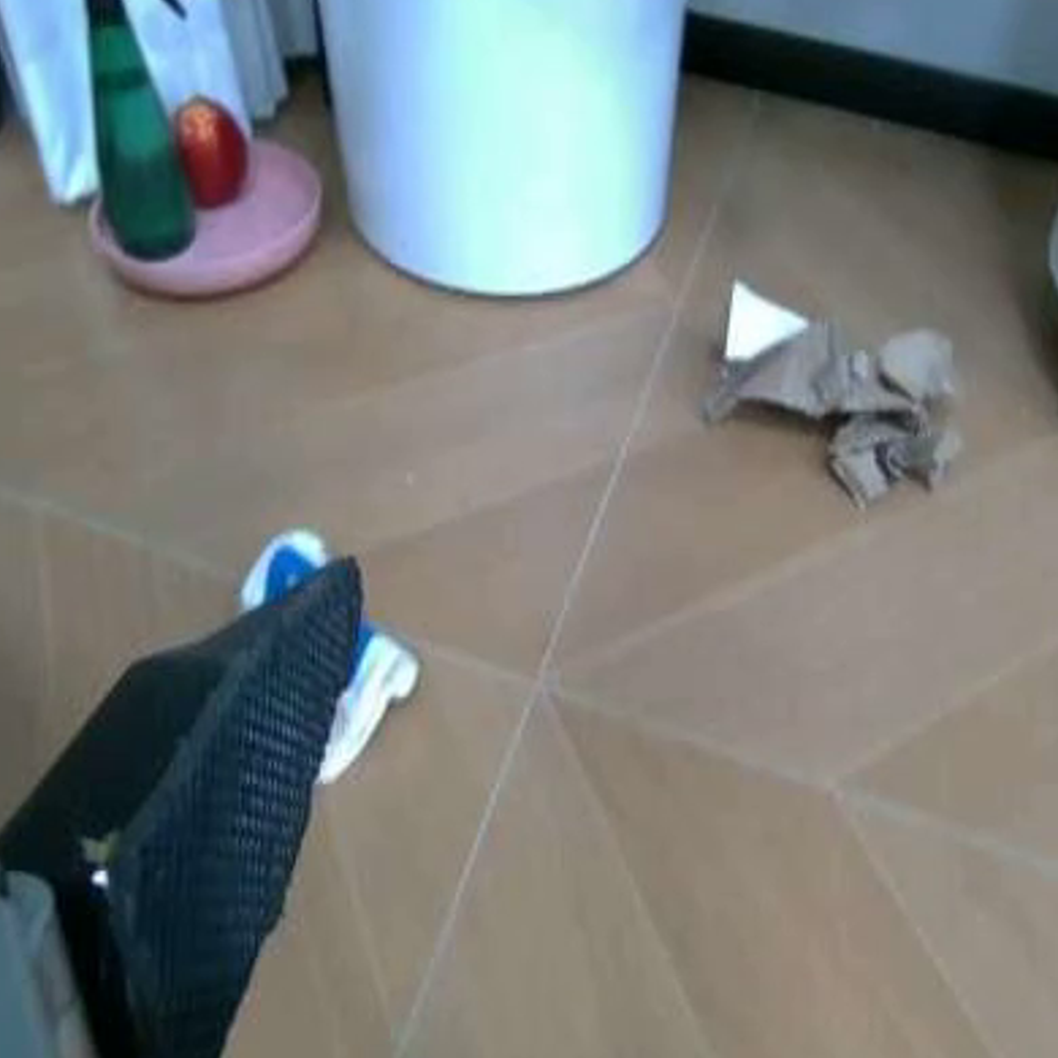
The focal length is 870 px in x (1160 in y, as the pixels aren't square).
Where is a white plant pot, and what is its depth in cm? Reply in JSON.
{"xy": [503, 52], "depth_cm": 72.5}
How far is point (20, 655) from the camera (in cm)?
57.5
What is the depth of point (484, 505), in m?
0.687
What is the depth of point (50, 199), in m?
0.888
